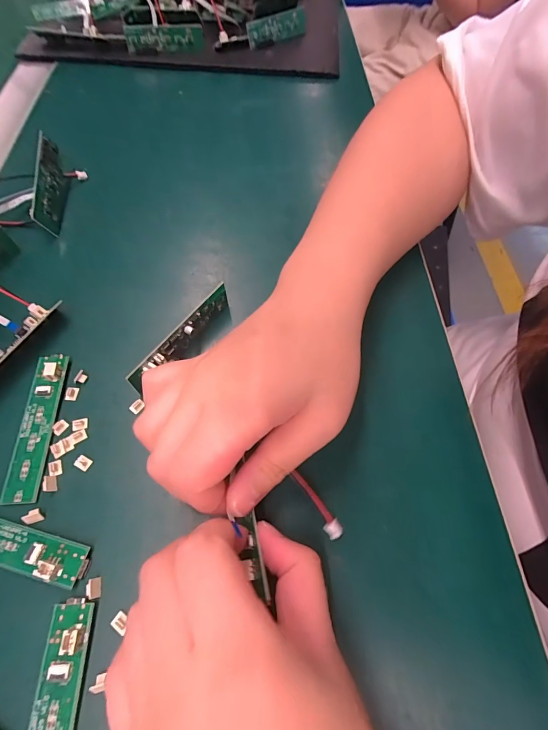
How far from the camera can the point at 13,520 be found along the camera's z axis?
0.168m

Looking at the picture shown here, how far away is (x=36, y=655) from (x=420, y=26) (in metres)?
1.076

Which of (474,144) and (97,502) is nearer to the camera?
(97,502)

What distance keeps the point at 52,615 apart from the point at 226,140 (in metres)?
0.375

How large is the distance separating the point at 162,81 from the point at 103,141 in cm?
12.5

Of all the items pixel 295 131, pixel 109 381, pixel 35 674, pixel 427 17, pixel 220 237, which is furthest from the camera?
pixel 427 17

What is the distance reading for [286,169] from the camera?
31.4 centimetres

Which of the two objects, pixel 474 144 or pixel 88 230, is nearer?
pixel 474 144

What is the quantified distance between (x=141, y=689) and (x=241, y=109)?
17.19 inches

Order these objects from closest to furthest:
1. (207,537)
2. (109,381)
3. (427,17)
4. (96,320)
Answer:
1. (207,537)
2. (109,381)
3. (96,320)
4. (427,17)

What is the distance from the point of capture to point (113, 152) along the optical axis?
316 millimetres

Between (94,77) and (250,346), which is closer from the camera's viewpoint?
(250,346)

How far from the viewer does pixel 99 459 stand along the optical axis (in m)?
0.186

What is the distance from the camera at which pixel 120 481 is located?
181mm

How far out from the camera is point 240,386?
13.0 cm

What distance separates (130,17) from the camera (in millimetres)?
409

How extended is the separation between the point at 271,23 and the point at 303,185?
9.79 inches

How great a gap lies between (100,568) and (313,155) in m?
0.365

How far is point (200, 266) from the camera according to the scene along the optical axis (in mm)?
252

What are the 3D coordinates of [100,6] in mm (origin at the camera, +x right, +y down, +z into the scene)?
(-211, -436, 417)

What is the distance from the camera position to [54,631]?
0.484 ft

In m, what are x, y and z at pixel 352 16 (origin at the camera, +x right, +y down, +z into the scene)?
(0.157, -0.702, 0.691)

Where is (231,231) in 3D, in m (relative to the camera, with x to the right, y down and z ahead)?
(-0.033, -0.106, 0.271)
